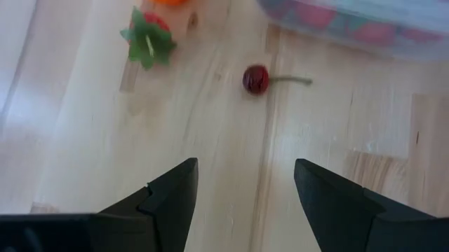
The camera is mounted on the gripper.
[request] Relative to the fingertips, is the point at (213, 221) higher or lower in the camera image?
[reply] Lower
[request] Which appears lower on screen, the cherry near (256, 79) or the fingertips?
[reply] The fingertips
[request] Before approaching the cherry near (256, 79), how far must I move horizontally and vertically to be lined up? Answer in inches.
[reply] Right by 0.4 inches, up by 1.3 inches
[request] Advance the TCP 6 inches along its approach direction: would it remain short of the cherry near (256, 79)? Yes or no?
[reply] No
